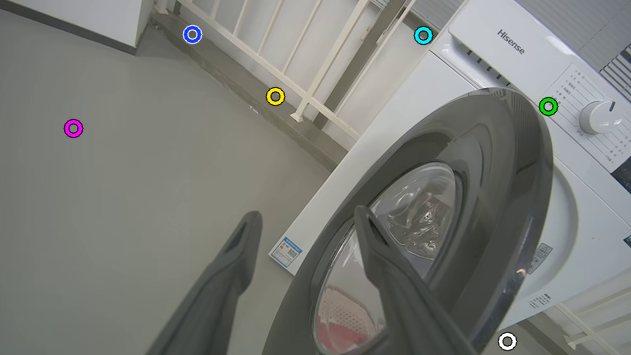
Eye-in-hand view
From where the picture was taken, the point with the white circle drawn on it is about forty inches away.
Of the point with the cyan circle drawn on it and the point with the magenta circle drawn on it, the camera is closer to the point with the magenta circle drawn on it.
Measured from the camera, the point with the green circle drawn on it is fourteen inches away.
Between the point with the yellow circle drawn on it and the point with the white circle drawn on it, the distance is sixty-four inches.
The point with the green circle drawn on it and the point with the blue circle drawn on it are sixty inches apart.
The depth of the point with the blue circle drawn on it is fifty-one inches.
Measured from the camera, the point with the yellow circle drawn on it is fifty-two inches away.
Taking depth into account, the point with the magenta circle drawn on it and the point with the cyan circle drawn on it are fifty-one inches apart.
